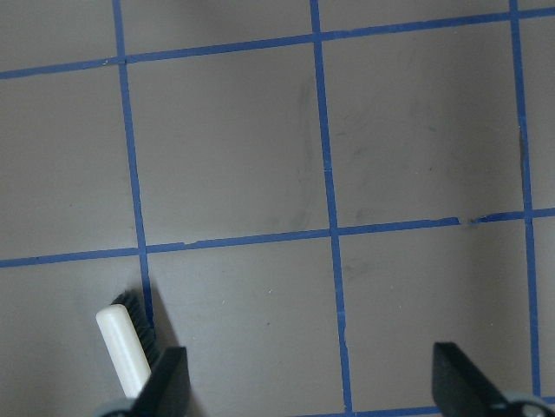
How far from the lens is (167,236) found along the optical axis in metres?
0.508

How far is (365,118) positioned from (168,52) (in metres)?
0.255

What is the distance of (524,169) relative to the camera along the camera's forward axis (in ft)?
1.596

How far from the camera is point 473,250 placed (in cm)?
49.5

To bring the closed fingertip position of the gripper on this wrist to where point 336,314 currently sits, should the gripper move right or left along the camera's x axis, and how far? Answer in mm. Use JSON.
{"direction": "right", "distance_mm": 58}

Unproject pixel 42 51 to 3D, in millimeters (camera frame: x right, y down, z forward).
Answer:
(-298, -191, 496)

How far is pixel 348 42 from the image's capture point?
1.589 ft

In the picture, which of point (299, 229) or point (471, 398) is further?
point (299, 229)

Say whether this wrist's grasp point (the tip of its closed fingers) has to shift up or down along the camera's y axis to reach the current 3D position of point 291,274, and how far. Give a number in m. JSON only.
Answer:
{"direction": "down", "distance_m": 0.027}

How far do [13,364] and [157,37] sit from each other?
46.5 centimetres

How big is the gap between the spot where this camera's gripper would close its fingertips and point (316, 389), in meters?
0.397

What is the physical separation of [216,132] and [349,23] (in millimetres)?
208

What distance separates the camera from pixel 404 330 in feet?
1.657

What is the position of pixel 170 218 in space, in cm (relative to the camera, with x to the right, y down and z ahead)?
(-14.2, 1.6, 50.6)

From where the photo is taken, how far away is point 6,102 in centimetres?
50.0

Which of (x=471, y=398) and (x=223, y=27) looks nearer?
(x=471, y=398)

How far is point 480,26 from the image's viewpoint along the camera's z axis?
0.477 meters

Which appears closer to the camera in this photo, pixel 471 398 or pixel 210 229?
pixel 471 398

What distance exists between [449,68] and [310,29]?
6.88 inches

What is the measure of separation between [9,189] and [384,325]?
19.95 inches

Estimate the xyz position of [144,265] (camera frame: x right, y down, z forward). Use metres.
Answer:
(-0.177, 0.076, 0.512)

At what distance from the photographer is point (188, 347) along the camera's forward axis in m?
0.518

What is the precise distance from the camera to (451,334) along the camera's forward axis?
50.3cm

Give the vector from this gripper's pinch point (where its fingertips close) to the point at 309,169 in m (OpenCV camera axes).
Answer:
(0.022, -0.104, 0.337)

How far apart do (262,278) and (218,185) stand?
129mm
